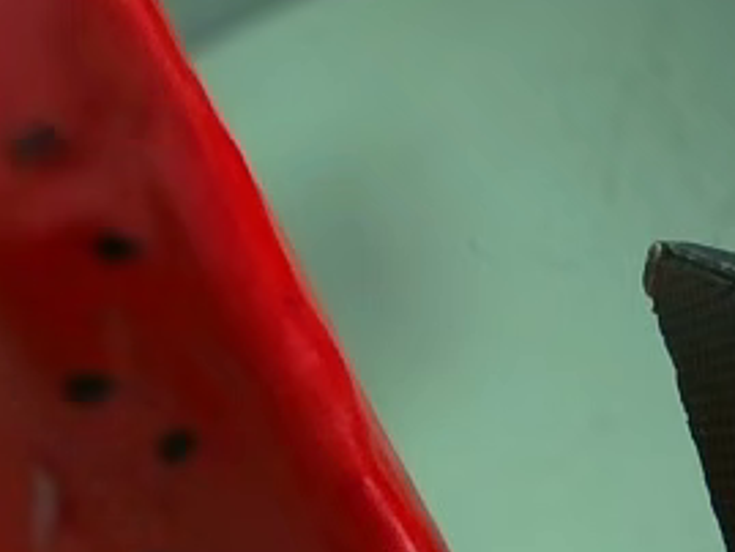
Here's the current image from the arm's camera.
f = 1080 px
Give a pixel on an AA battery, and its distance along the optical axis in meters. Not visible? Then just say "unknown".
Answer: unknown
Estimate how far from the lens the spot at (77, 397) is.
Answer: 0.100 m
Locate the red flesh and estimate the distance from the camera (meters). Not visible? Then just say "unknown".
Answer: (129, 457), 0.098 m
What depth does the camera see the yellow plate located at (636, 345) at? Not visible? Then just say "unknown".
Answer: unknown
